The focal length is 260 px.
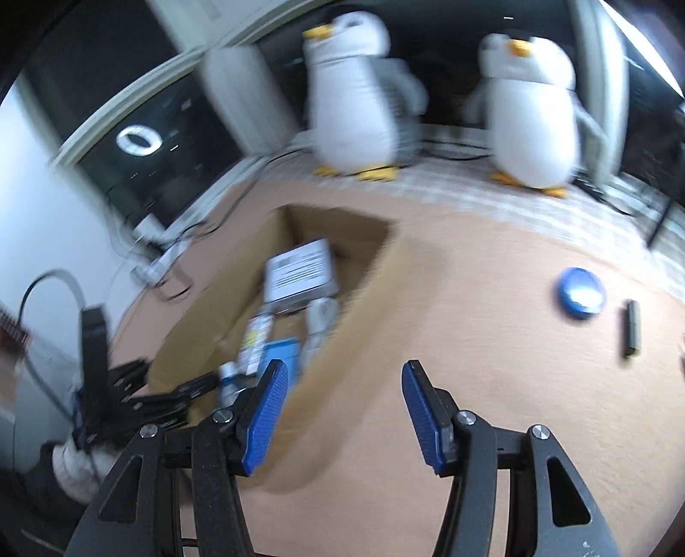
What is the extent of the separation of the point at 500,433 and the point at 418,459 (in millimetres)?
120

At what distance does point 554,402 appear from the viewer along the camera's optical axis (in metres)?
0.144

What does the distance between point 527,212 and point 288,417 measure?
1.072 feet

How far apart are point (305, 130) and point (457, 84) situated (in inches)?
16.30

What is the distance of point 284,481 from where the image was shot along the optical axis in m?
0.182

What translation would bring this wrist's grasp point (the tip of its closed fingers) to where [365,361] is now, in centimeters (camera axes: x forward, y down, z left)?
(9.4, 1.9, -1.8)

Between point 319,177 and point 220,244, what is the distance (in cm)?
21.5

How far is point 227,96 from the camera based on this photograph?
0.467m

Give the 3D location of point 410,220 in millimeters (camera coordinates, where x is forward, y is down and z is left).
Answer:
(300, -91, -80)

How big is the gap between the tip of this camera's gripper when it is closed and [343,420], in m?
0.095

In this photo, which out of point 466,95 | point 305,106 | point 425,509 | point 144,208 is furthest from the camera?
point 305,106

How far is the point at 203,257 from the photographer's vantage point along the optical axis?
1.410 ft

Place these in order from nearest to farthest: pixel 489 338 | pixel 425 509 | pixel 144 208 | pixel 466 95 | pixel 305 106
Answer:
pixel 425 509 → pixel 489 338 → pixel 466 95 → pixel 144 208 → pixel 305 106

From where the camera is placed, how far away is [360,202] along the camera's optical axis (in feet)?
1.164

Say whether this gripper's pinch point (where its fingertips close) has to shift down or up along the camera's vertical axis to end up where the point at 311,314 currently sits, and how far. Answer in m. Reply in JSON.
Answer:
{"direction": "up", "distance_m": 0.021}

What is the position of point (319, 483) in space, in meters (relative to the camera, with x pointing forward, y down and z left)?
(0.174, 0.150, 0.020)

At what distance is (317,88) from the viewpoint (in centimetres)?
31.4

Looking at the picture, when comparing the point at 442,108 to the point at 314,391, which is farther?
the point at 442,108

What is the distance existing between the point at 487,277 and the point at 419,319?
0.080m

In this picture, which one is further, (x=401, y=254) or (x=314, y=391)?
(x=401, y=254)

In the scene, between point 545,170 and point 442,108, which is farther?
point 442,108

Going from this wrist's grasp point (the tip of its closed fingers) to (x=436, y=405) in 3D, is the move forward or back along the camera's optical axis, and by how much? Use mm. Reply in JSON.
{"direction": "back", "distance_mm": 48}

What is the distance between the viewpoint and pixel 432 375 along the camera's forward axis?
196 millimetres

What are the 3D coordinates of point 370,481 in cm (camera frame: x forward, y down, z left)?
(16.4, 14.0, -2.0)

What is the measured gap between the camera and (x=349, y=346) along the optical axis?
20.2 cm

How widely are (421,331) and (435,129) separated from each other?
14.72 inches

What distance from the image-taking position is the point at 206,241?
462 millimetres
